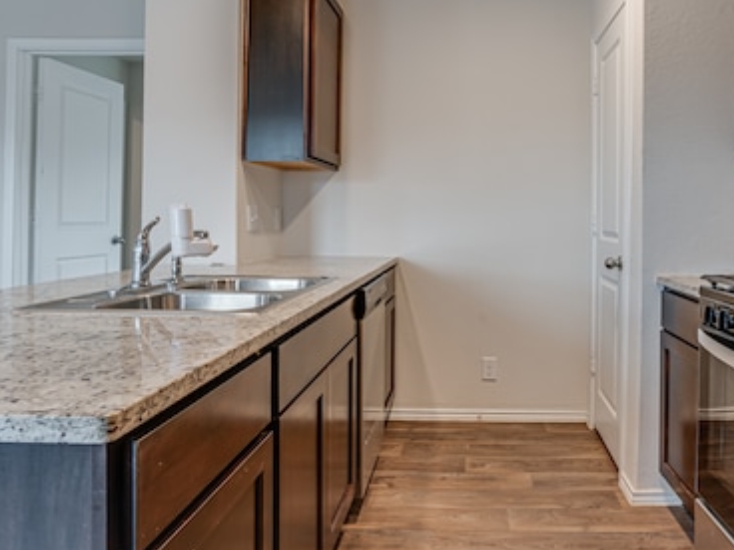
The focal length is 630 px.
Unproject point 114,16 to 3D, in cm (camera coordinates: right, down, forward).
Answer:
(-131, -138, 354)

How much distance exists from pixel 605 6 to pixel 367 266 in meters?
1.63

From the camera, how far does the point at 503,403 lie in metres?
3.33

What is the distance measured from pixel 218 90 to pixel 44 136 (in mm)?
1427

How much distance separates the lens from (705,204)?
218 centimetres

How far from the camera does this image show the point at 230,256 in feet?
9.29

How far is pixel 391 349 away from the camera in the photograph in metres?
3.25

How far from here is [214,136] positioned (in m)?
2.82

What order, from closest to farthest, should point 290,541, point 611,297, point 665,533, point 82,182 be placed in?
point 290,541 → point 665,533 → point 611,297 → point 82,182

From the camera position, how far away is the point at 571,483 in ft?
8.35

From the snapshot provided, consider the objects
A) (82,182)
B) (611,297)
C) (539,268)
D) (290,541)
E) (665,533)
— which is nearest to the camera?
(290,541)

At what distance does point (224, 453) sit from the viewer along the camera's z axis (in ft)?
3.54

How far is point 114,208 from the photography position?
4.14 metres

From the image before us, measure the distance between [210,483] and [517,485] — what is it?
1815 millimetres

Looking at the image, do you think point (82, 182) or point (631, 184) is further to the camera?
point (82, 182)

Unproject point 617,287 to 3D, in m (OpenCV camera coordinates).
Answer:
(1.08, 0.06, 2.59)

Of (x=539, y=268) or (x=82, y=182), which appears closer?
(x=539, y=268)

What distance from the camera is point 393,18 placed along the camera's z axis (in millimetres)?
3289

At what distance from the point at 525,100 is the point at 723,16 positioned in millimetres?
1169

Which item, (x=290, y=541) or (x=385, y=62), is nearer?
(x=290, y=541)

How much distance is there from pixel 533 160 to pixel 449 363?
116 centimetres

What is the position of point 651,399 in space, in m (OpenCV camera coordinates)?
(1.07, 0.47, 2.28)

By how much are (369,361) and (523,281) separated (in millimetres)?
1144
